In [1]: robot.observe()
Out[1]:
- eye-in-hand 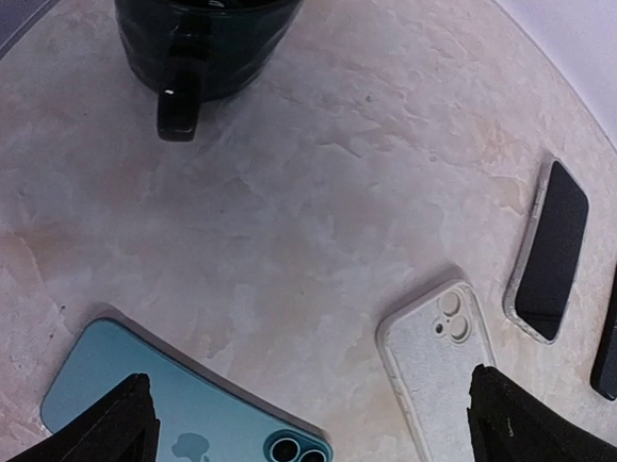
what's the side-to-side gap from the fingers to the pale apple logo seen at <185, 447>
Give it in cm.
6.1 cm left
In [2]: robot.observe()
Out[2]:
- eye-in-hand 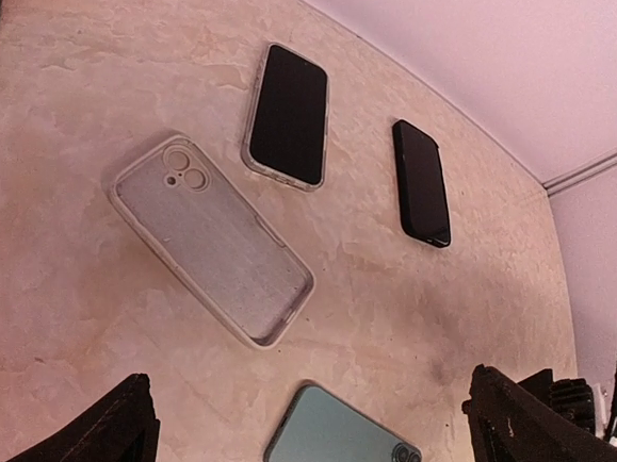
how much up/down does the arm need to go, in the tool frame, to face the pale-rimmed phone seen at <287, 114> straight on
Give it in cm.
2.0 cm up
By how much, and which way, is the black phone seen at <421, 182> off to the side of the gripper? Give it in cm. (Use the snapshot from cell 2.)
12.8 cm right
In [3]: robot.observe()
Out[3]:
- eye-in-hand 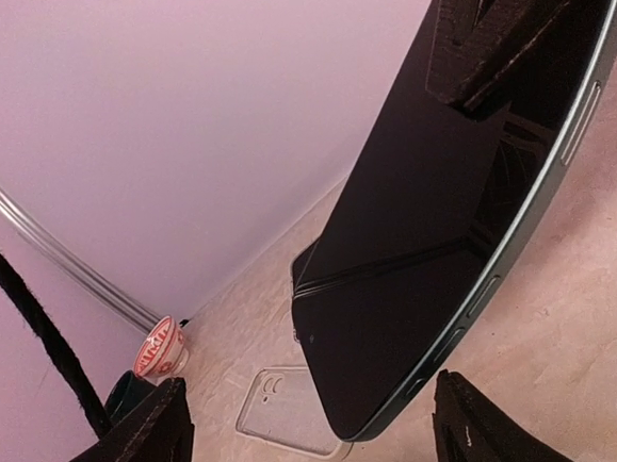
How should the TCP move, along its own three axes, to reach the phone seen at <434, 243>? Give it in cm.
2.9 cm right / 4.3 cm up / 1.1 cm forward
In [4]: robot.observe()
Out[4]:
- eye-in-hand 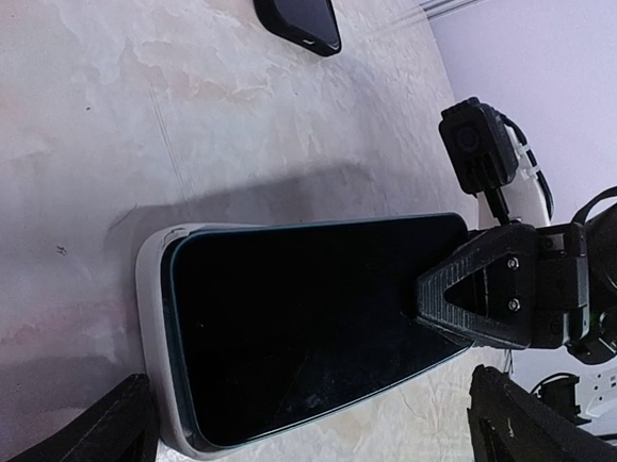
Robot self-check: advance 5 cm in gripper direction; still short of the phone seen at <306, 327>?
nope
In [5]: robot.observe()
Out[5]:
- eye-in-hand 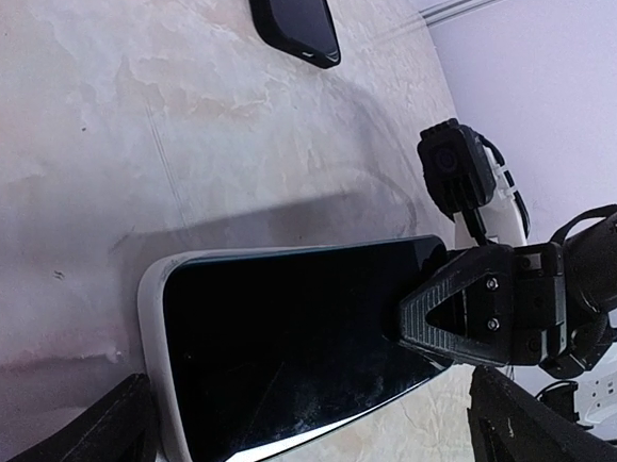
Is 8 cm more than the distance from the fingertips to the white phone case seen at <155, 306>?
yep
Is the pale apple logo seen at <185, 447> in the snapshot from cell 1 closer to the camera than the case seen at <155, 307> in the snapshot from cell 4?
nope
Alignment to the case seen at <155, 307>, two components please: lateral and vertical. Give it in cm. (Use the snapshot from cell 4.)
4.5 cm left / 1.8 cm up
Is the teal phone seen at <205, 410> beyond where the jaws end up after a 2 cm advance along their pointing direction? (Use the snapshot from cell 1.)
yep
